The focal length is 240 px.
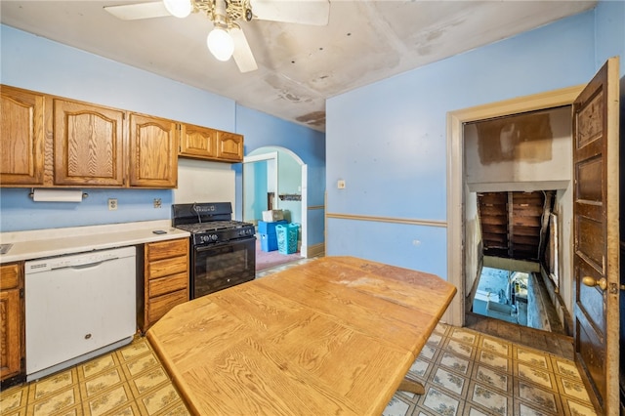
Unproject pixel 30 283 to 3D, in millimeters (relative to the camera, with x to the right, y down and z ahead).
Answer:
(-1912, 514, 1619)

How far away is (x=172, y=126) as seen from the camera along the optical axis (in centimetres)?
258

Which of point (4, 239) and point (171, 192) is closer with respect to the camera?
point (4, 239)

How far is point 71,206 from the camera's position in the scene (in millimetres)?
2221

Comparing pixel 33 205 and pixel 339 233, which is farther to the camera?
pixel 339 233

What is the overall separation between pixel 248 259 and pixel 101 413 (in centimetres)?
172

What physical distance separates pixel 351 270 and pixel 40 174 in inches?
99.2

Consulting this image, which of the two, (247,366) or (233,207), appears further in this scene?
(233,207)

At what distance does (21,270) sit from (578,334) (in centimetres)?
389

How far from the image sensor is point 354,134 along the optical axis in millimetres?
3105

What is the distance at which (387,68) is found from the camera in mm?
2598

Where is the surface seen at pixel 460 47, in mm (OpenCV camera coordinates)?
(1380, -1498, 2225)

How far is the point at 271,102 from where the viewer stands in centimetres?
346

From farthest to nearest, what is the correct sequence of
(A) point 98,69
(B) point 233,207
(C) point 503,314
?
(C) point 503,314, (B) point 233,207, (A) point 98,69

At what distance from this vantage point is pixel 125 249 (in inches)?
80.1

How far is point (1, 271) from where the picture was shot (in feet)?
5.02

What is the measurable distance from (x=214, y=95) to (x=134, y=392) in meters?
3.16

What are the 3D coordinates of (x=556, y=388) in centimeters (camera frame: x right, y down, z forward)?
(163, 120, 159)

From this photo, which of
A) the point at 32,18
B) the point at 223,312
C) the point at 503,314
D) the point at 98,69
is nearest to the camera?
the point at 223,312

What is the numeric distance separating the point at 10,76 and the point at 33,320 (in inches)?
77.1

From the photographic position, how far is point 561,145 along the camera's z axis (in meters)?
2.68

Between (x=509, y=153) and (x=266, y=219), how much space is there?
4.40 metres

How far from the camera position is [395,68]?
2602mm
